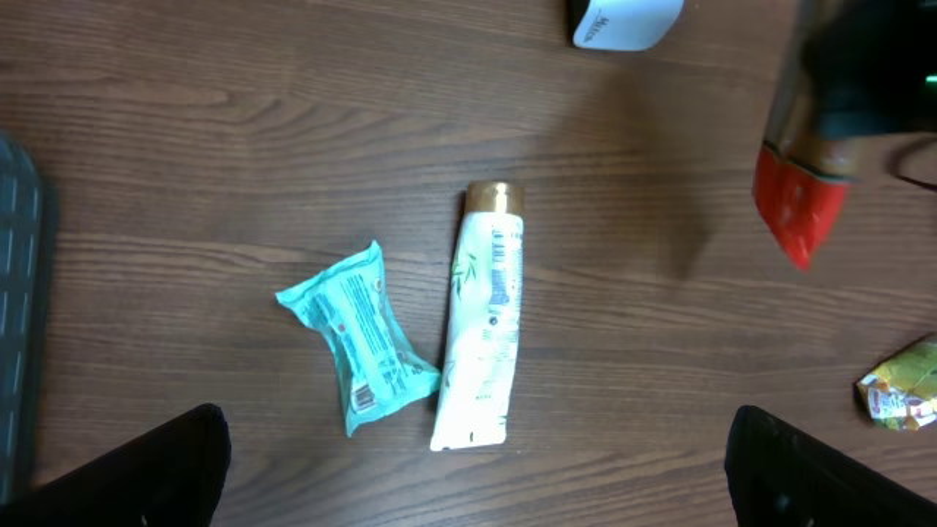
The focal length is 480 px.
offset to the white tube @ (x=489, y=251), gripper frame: 1.5 centimeters to the right, then 8.0 centimeters down, then 26.4 centimeters forward
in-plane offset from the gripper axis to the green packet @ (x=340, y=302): 9.5 centimeters to the left, then 10.7 centimeters down
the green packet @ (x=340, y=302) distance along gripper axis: 23.2 centimeters
